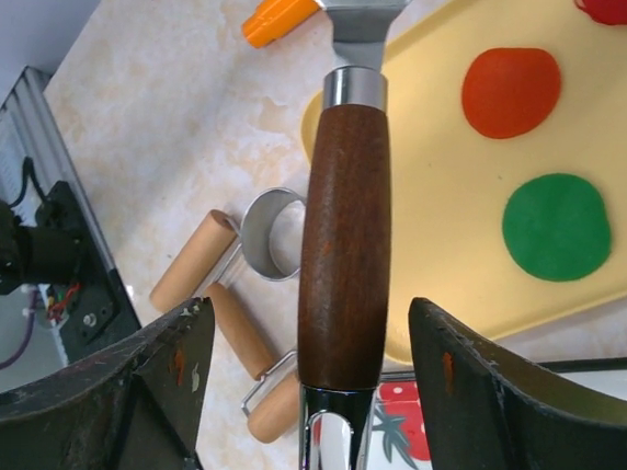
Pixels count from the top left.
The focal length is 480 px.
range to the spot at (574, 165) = 280 mm
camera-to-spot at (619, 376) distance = 254 mm
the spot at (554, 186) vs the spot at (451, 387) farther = the spot at (554, 186)
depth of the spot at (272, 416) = 348 mm
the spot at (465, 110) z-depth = 318 mm
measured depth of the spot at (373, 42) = 143 mm
